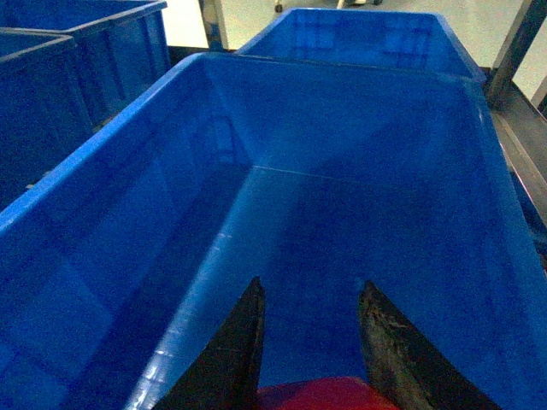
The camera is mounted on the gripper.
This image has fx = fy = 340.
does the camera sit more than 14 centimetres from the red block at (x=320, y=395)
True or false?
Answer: False
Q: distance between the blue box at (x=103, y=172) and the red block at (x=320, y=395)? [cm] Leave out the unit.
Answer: 27.0
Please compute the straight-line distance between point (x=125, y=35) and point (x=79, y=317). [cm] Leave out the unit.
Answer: 63.9
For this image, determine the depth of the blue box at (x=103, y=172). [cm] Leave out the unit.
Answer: 28.3
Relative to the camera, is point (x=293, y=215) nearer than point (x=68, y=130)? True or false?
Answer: True
